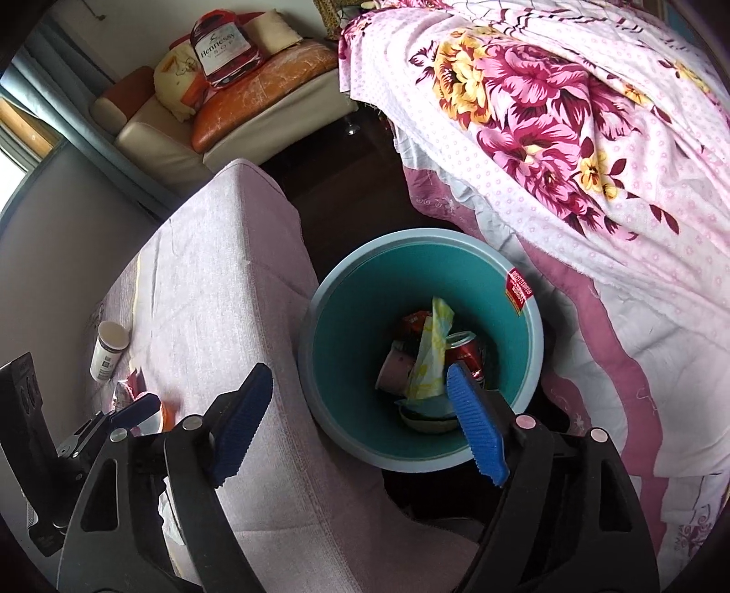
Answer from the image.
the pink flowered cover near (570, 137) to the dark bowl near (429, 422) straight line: 33.7 cm
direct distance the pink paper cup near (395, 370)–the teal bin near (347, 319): 10.7 cm
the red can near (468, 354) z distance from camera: 34.1 cm
